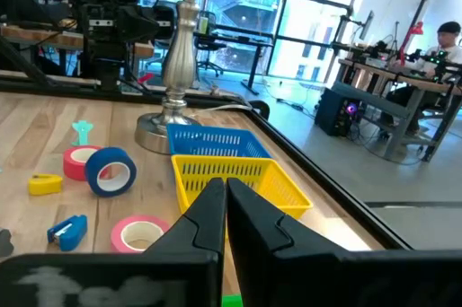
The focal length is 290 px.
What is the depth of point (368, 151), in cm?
330.7
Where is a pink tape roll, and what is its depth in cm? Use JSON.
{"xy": [144, 227], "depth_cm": 31.2}
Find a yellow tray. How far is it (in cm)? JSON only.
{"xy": [257, 171], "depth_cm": 42.7}
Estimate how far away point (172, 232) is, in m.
0.07
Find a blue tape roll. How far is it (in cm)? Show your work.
Position in the image: (111, 157)
Edges: (88, 183), (132, 160)
Size in pixels = √((132 − 88)² + (183 − 160)²) = 50 px
True size ≈ 5.9 cm
Distance from the camera = focal length × true size ÷ size in pixels = 290 × 5.9 ÷ 50 = 34.2 cm
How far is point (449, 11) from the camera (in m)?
3.41
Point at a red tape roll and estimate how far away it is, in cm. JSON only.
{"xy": [75, 155], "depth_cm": 42.1}
